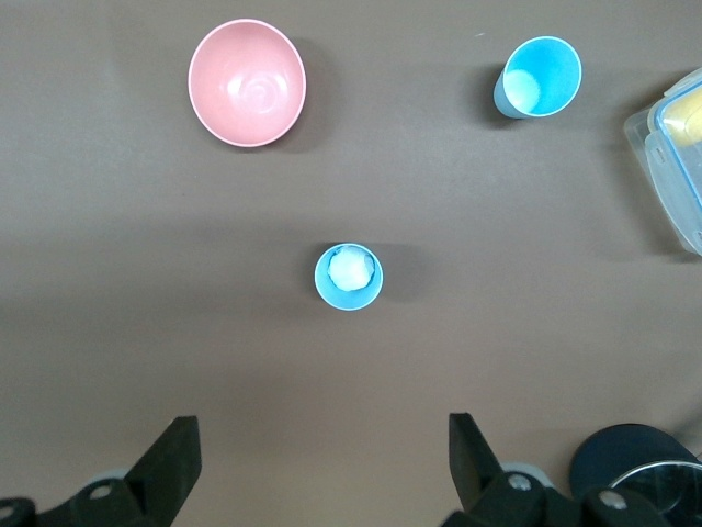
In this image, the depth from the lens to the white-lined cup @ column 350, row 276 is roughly 20.8 inches.
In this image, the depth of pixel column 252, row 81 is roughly 19.8 inches.
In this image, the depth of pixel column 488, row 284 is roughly 21.4 inches.
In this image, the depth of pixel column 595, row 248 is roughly 20.7 inches.
